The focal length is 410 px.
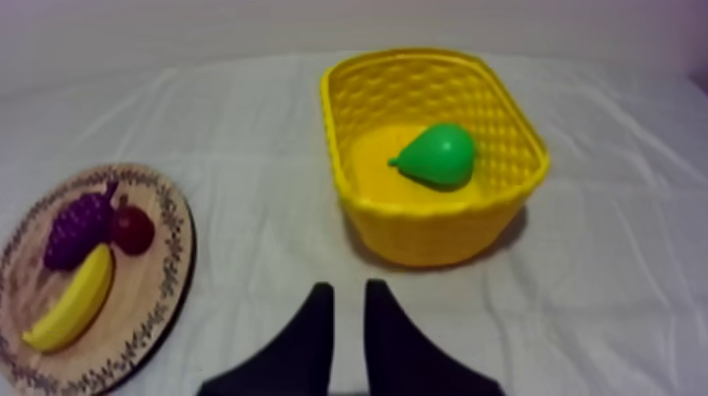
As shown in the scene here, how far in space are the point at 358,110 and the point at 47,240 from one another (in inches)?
15.53

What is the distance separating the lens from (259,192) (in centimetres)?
44.0

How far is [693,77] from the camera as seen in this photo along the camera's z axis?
1.893ft

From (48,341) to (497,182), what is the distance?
48.1 cm

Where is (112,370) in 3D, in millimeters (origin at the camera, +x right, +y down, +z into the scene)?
(-232, 156, 299)

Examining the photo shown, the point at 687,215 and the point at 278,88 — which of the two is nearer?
the point at 687,215

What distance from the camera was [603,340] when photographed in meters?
0.314

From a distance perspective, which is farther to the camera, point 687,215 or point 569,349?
point 687,215

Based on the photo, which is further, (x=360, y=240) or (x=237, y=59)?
(x=237, y=59)

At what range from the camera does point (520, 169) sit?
1.172ft

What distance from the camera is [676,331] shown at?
0.308m

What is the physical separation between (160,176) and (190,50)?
282 mm

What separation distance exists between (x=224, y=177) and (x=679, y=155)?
60.8 centimetres

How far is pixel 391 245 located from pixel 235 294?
0.504ft

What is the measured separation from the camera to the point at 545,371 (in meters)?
0.303

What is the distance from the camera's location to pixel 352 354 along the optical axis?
1.062 feet

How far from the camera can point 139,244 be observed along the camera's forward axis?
377mm

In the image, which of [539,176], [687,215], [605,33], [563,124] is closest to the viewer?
[539,176]

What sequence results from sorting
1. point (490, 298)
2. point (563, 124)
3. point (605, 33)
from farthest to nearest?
1. point (605, 33)
2. point (563, 124)
3. point (490, 298)

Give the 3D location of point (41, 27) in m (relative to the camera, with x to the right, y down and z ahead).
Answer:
(-0.610, -0.324, 0.541)

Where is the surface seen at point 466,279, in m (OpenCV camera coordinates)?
(0.092, 0.073, 0.364)

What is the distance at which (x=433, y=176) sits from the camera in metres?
0.408

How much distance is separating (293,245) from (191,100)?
12.30 inches
